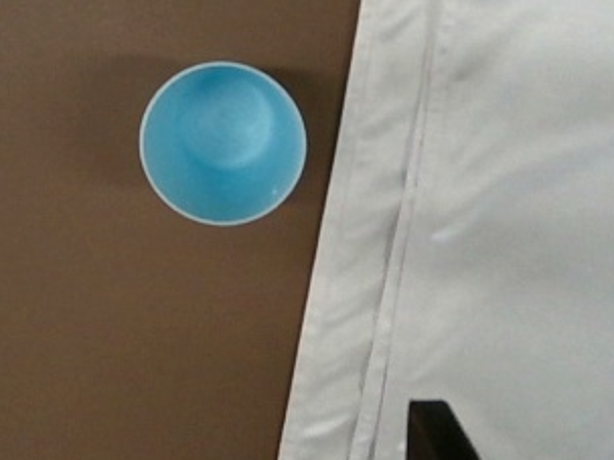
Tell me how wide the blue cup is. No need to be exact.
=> 8 cm
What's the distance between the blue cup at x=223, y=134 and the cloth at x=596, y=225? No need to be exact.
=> 22 cm
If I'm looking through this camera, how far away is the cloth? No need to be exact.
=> 44 cm
